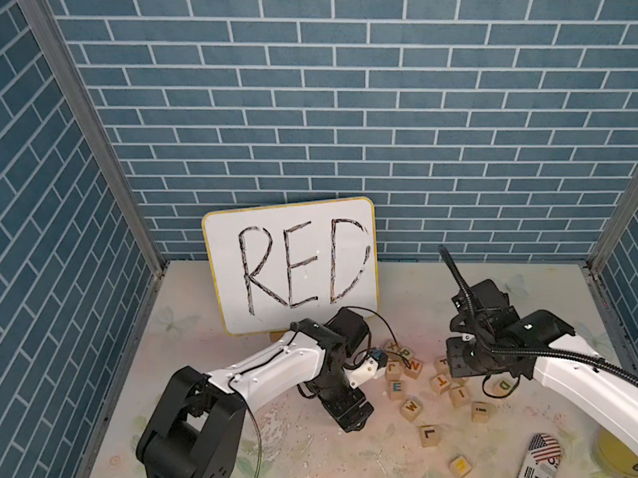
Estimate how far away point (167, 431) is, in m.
0.501
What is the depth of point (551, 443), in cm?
89.5
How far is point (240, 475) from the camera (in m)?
0.878
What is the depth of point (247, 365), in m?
0.564
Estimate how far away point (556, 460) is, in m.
0.873
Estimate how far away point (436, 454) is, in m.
0.909
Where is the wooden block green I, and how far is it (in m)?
(481, 410), 0.937 m
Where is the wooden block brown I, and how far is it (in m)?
(459, 395), 0.960 m
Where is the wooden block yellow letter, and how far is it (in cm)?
(459, 467), 85.8 cm
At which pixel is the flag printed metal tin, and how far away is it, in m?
(544, 453), 0.876 m
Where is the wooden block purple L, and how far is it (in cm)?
(430, 435), 89.7 cm
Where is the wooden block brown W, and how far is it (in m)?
(411, 408), 0.937 m
